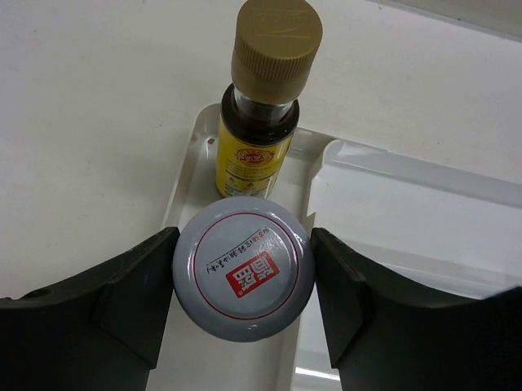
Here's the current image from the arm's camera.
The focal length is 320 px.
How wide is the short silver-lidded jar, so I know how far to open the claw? 58 millimeters
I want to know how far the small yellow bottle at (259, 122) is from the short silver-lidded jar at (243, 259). 59 millimeters
